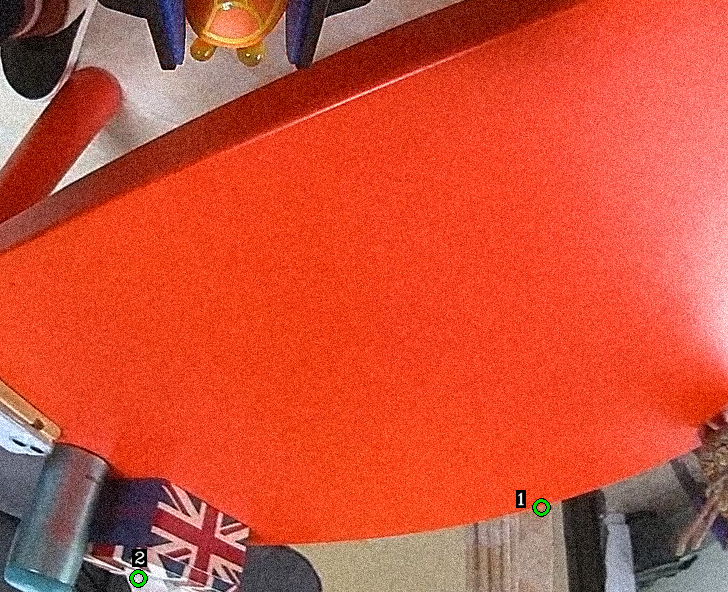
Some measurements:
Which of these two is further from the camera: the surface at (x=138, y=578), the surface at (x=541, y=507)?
the surface at (x=541, y=507)

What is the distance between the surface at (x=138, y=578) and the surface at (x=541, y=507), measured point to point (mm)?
1257 mm

